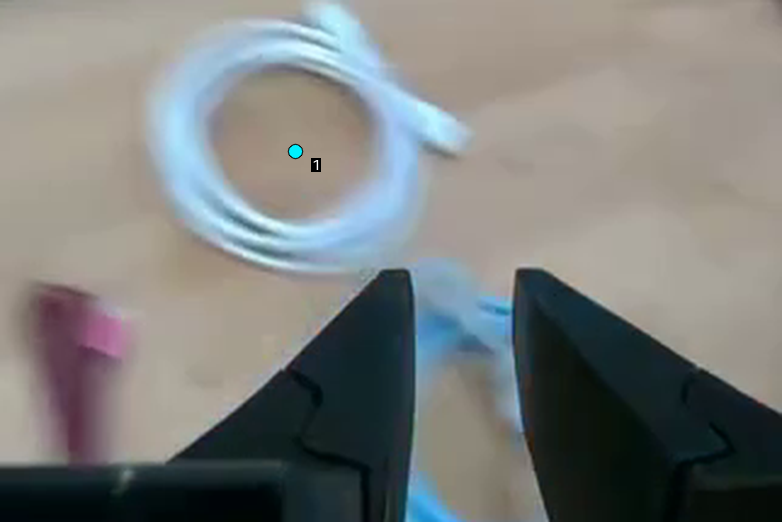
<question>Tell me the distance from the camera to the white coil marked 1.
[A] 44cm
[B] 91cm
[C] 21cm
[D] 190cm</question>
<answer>[A] 44cm</answer>
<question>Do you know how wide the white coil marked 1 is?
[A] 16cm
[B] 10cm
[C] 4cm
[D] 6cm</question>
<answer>[A] 16cm</answer>
